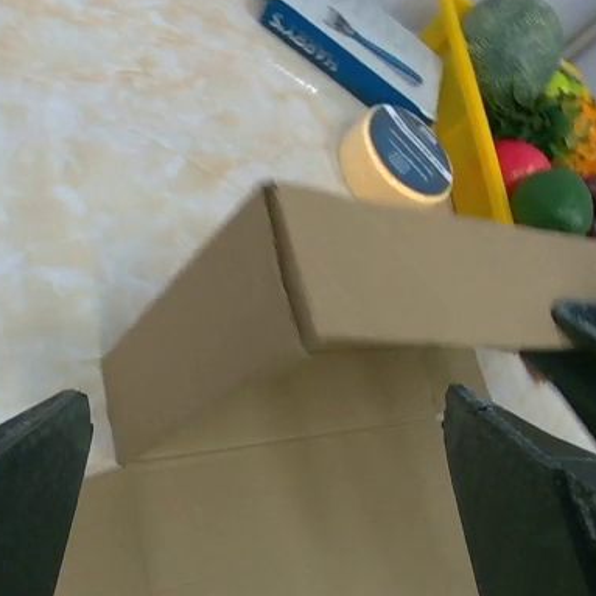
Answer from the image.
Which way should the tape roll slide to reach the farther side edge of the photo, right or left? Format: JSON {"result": "left"}
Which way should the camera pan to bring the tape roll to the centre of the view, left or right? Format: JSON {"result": "right"}
